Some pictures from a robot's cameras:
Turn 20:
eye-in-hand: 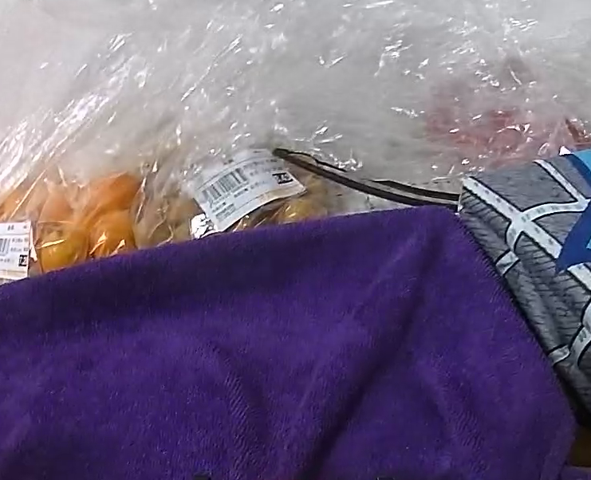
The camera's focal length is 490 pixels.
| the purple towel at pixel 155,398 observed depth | 18 cm. |
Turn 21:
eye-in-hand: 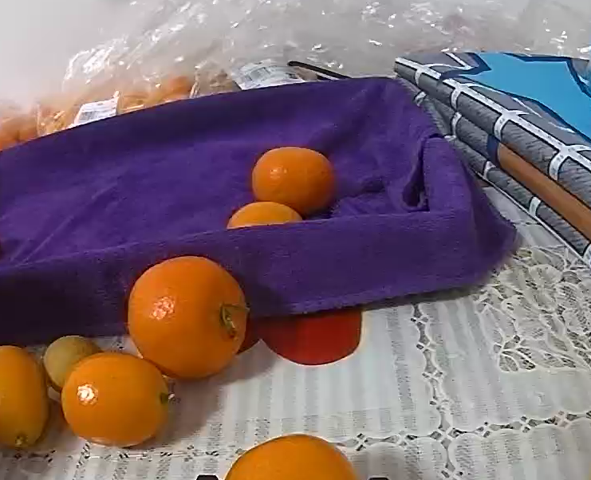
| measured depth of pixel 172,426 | 15 cm. |
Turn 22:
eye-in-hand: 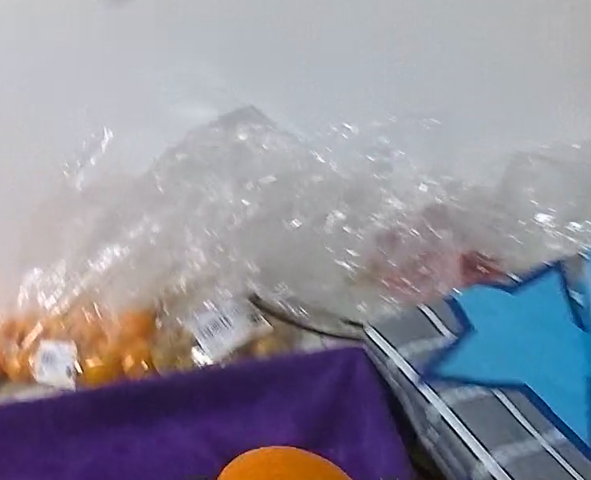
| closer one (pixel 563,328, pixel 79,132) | Pixel 563,328. |
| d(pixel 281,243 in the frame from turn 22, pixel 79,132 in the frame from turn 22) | 22 cm. |
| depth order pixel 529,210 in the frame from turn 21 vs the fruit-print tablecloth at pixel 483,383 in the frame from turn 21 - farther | Pixel 529,210 in the frame from turn 21. |
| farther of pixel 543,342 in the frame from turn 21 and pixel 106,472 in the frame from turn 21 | Pixel 543,342 in the frame from turn 21. |
